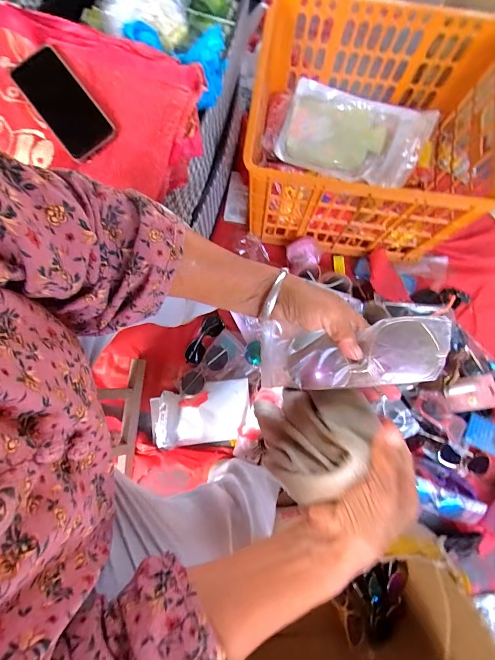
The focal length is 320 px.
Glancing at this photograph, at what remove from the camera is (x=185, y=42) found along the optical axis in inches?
21.63

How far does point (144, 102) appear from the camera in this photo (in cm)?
45.0

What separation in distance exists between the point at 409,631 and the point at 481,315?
716mm

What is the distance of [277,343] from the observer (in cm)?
32.0

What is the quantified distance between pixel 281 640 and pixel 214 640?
62.7 cm

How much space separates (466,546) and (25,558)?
868 mm

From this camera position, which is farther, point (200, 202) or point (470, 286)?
point (470, 286)

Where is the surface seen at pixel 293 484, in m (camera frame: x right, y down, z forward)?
(0.044, 0.148, 0.304)

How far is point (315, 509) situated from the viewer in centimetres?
27.5

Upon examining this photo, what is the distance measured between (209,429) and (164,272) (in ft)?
1.72

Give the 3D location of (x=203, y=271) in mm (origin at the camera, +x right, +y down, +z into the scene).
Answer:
(-42, -56, 303)

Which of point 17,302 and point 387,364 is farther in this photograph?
point 387,364

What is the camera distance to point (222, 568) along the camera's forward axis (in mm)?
273

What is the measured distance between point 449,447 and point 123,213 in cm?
82.7

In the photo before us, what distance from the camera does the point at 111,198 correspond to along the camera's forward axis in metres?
0.28

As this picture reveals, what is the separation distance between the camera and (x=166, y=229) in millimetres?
284

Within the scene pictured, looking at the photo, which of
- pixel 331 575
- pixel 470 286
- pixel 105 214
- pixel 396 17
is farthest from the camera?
pixel 470 286

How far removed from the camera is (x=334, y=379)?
0.30 m

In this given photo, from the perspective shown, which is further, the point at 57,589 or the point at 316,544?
the point at 316,544

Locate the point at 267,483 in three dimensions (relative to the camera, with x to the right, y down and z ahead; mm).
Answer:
(44, 335, 691)

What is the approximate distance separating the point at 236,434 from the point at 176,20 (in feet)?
2.62

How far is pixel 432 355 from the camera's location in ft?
0.93

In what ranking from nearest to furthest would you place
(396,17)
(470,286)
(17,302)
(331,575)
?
1. (17,302)
2. (331,575)
3. (396,17)
4. (470,286)
